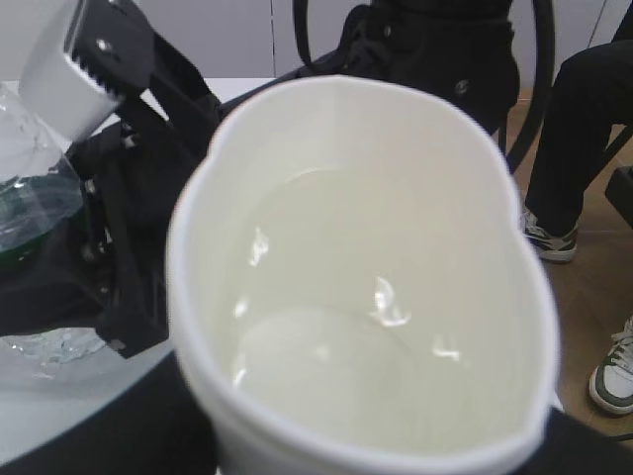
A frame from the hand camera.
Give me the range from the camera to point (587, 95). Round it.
Approximately 43 inches

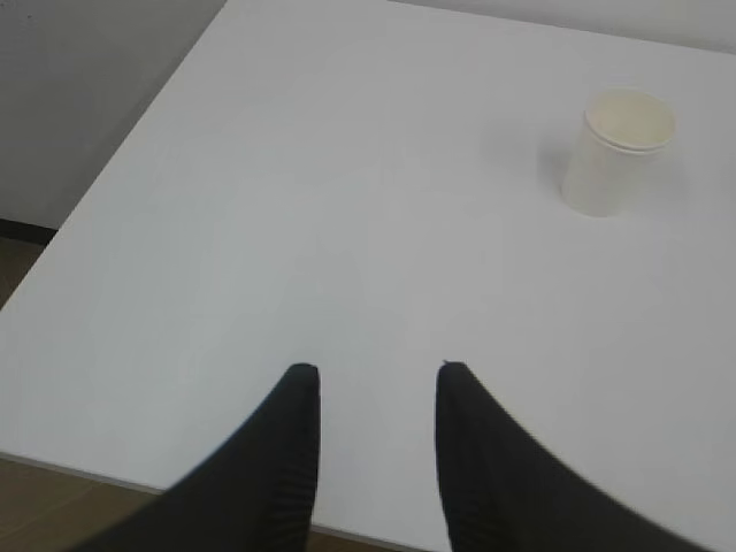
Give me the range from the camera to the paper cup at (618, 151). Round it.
Approximately 16 inches

